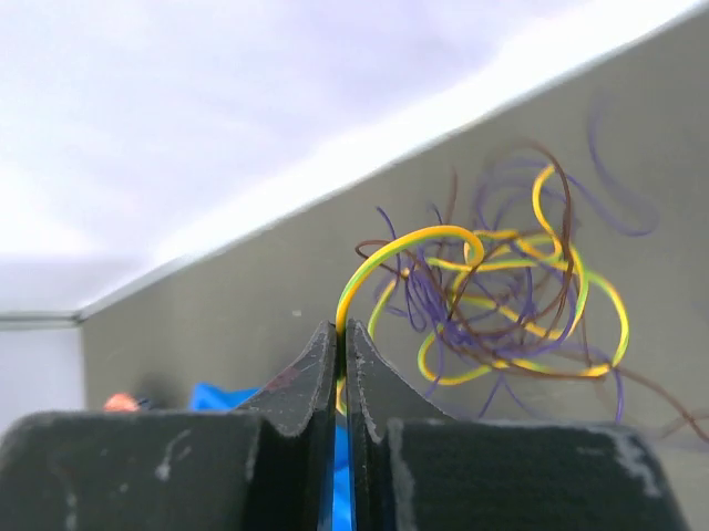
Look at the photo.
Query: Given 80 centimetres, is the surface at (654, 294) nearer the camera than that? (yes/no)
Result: Yes
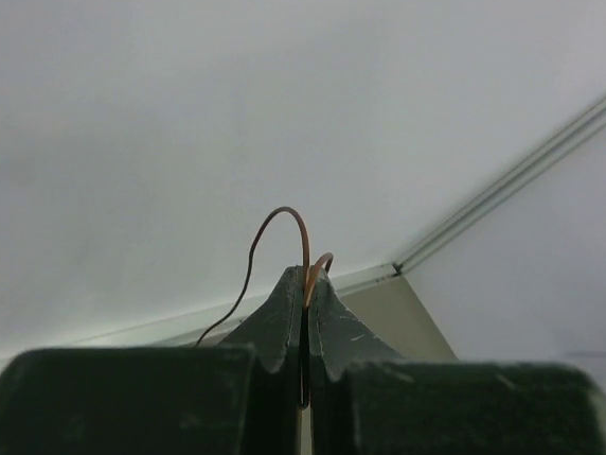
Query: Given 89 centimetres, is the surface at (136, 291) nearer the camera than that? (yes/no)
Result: Yes
